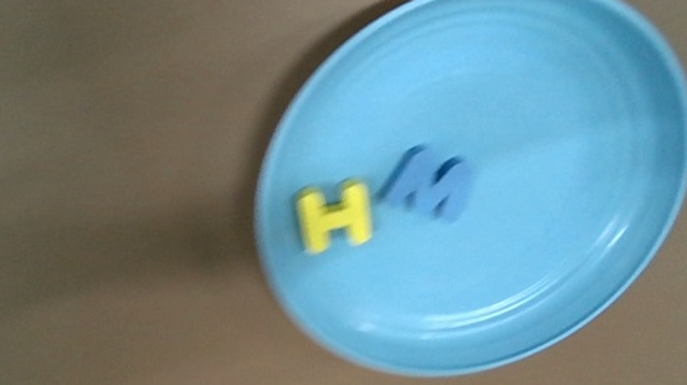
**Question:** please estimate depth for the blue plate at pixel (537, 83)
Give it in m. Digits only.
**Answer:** 0.247

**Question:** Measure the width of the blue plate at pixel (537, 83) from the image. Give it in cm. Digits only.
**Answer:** 19.5

